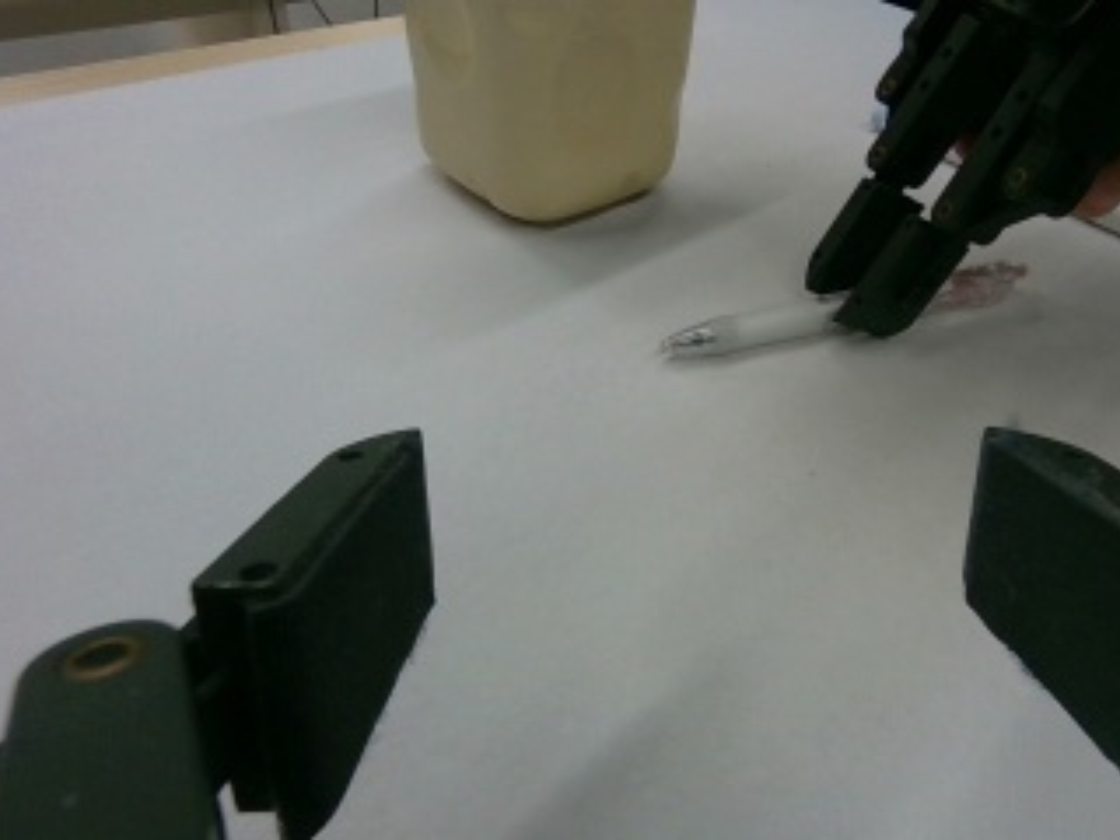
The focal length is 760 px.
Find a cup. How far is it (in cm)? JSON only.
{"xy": [547, 106], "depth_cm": 24.5}
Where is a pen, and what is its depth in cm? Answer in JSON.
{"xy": [757, 327], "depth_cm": 24.0}
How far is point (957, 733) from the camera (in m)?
0.154
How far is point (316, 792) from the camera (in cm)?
6.9
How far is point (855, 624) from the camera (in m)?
0.171
